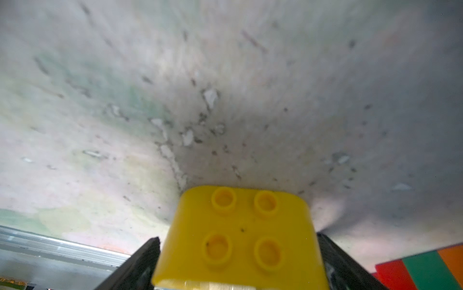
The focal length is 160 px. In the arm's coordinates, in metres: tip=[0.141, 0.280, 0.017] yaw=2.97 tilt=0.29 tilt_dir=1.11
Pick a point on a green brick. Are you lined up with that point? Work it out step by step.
Green brick: at (417, 264)
Spot straight below the gripper: (235, 230)
Error right in the image ≈ 0.113 m
Error up in the image ≈ -0.014 m
Image right, in the arm's axes = (cos(yaw), sin(yaw)) = (cos(2.97), sin(2.97)) = (-0.985, 0.171)
Image up, in the arm's axes = (-sin(yaw), cos(yaw)) = (-0.171, -0.985)
Move = error right × image right + error up × image up = 0.113 × (-0.985, 0.171) + (-0.014) × (-0.171, -0.985) = (-0.109, 0.033) m
Target = tip + move = (0.141, 0.280) + (-0.109, 0.033) = (0.032, 0.313) m
Length of the move = √((-0.109)² + 0.033²) = 0.114 m
Lined up (within 0.02 m)? 0.114 ≥ 0.02, so no
